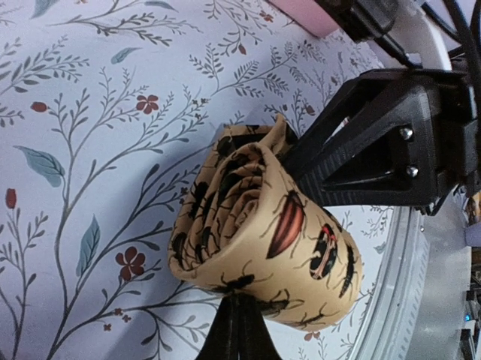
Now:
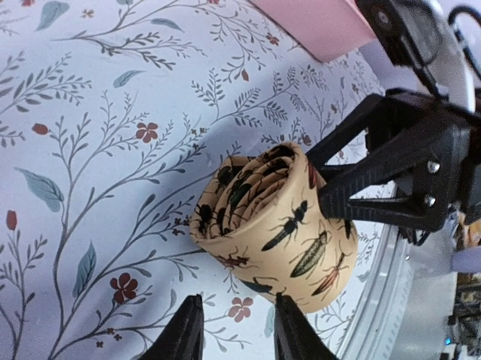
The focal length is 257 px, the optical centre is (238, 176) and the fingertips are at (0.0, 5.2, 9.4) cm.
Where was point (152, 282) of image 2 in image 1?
[161, 256]
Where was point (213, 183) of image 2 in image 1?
[213, 156]
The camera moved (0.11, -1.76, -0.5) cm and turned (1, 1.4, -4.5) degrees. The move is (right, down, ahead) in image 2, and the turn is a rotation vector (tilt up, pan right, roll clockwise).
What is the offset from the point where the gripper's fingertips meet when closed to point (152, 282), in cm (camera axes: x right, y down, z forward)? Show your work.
In image 1: (161, 256)
Lens distortion: too large to triangulate
Estimated depth ≈ 12.3 cm
Right of the camera ≈ -4.5 cm
Down from the camera ≈ 5.6 cm
From the fingertips = (right, down, depth) − fingertips = (-4.5, 5.6, 12.3) − (0.0, 5.2, 9.4) = (-4.5, 0.4, 2.9) cm
Would the fingertips close on that exact spot? no
